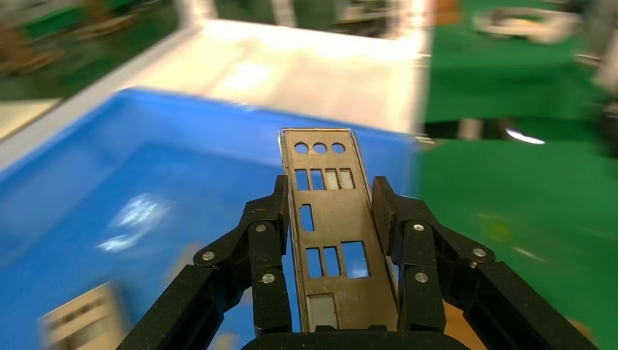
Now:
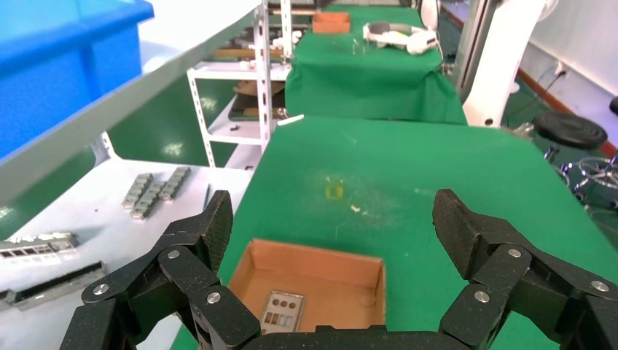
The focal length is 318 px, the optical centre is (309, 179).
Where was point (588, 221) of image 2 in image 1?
out of view
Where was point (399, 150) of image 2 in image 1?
[558, 180]
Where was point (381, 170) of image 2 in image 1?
[543, 206]
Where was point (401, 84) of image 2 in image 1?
[532, 82]
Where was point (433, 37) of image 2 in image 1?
[577, 23]
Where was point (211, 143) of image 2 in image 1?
hidden
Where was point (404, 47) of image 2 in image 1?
[537, 38]
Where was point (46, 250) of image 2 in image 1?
hidden
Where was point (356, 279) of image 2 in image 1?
hidden
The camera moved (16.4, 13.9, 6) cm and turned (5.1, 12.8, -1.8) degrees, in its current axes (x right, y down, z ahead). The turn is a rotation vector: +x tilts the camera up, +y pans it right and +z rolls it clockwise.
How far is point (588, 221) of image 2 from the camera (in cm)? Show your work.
Match in image 1: out of view, so can't triangulate
Estimated depth ≈ 52.5 cm
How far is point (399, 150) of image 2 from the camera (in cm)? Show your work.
Match in image 1: (558, 180)
Lens distortion: small
Without the rotation = (558, 180) rotated by (-5.1, -12.8, 1.8) degrees = (459, 212)
Parallax in y = 212 - 150 = 62 px
Pixels from centre = 212 - 179 = 33 px
Depth = (focal length · move down - pixels from centre · move ahead) / parallax = (318 · 13.9 - 33 · 6) / 62 = (4420.2 - 198) / 62 = 4222.2 / 62 = 68.1 cm
